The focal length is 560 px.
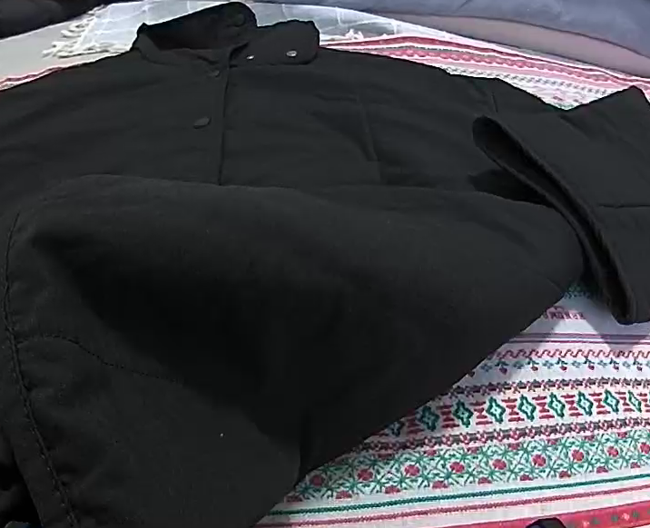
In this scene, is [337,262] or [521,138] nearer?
[337,262]

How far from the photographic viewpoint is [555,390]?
0.914ft

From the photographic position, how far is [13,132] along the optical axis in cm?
43.2

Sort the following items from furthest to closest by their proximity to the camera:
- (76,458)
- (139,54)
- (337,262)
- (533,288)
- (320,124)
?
(139,54), (320,124), (533,288), (337,262), (76,458)

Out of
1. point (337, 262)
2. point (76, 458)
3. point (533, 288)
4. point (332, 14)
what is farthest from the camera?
point (332, 14)

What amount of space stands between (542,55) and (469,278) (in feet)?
1.979

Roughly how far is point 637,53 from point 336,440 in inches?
30.01

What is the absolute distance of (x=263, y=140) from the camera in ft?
1.341

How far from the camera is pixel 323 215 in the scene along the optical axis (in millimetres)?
203

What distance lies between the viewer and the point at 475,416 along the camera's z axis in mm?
266

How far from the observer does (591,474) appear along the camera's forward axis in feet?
0.793

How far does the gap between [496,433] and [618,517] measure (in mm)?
77

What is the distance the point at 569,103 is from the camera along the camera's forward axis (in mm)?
581

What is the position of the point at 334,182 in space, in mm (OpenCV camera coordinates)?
(6, -53, 362)

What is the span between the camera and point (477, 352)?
0.252 metres

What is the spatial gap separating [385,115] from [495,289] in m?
0.235

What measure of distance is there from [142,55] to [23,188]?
0.894ft

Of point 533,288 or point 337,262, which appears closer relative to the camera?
point 337,262

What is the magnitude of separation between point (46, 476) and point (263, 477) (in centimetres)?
8.9

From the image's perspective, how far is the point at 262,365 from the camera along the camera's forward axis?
7.32 inches

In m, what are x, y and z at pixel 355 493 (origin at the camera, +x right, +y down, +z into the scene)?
(0.015, 0.102, 0.236)

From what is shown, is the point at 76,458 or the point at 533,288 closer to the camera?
the point at 76,458

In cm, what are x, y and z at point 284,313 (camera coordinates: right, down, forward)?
(-1.3, 1.6, 18.5)
